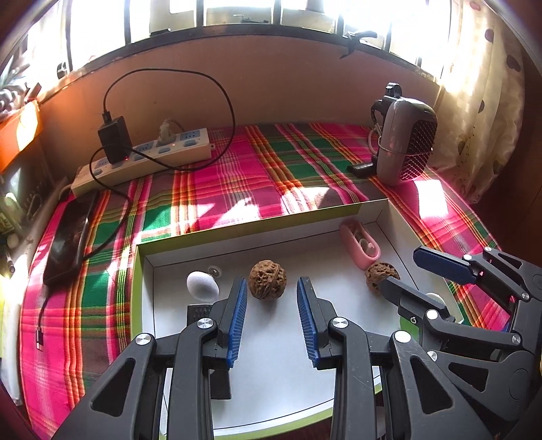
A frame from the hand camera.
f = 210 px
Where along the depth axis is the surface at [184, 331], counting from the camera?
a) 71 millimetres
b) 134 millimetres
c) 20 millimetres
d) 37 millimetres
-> a)
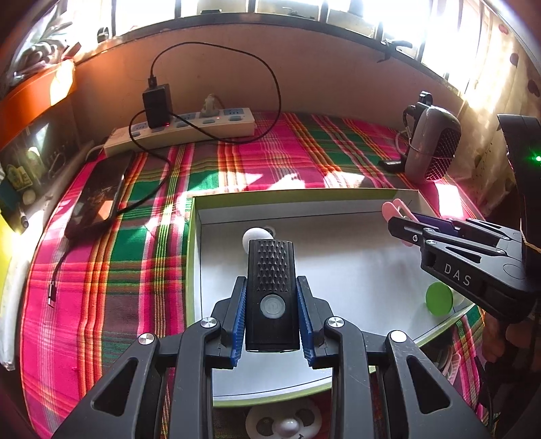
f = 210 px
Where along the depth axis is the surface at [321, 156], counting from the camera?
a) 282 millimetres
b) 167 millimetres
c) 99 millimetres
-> a)
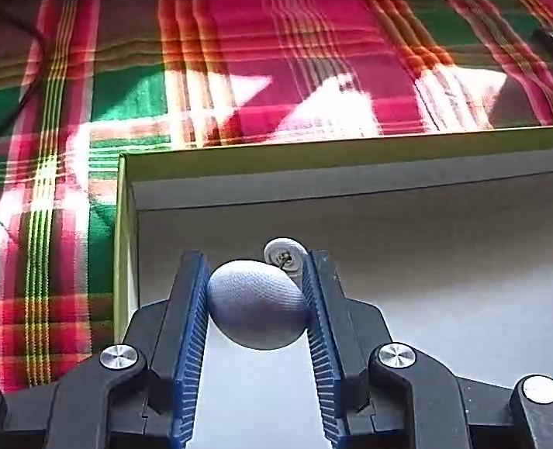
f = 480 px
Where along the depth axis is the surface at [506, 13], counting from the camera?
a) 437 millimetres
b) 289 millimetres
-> b)
